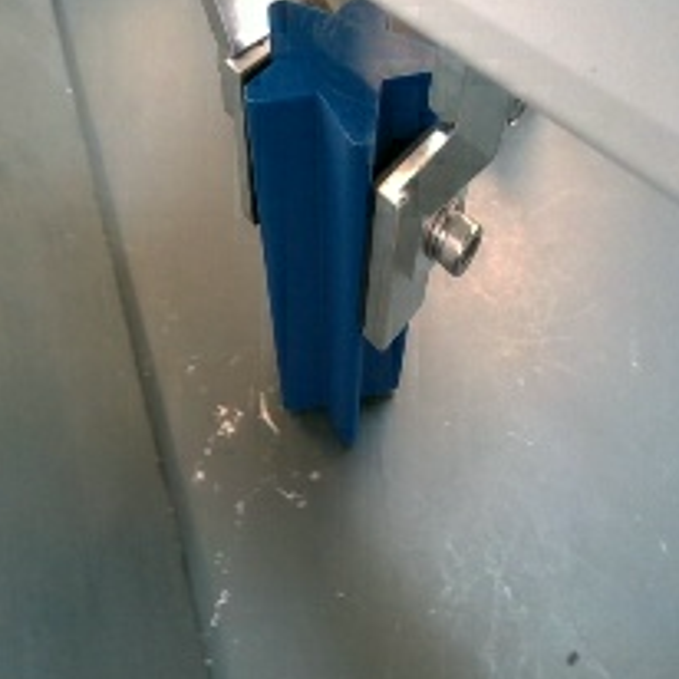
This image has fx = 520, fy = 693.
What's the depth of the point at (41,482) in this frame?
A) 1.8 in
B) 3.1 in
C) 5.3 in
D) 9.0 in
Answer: C)
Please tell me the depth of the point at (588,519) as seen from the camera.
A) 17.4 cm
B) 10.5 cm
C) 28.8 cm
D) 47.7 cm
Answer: A)
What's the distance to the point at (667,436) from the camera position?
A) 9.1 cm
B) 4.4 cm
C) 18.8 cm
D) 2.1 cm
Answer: C)
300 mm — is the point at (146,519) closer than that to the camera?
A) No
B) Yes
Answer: B)
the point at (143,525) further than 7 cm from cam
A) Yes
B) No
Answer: A)
